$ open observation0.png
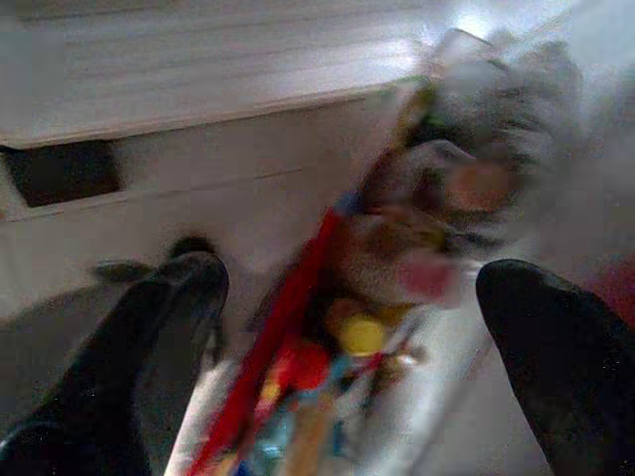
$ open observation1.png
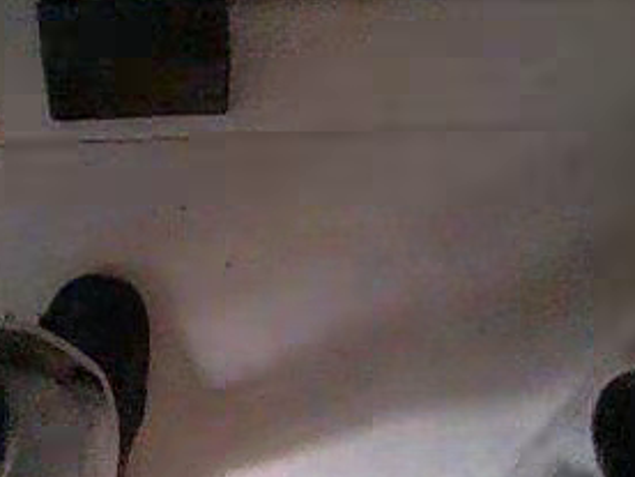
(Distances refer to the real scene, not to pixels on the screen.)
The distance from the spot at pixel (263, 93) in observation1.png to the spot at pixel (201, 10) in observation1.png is 2.8 in.
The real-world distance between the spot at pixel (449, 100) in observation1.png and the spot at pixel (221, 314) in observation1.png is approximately 8.1 in.
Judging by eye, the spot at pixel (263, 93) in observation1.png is 24.0 in from the camera.
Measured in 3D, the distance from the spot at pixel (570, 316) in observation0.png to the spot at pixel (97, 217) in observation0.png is 24.1 in.
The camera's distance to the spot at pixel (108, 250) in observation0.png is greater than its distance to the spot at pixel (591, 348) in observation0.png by 20.1 in.
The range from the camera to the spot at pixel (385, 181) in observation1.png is 24.8 in.
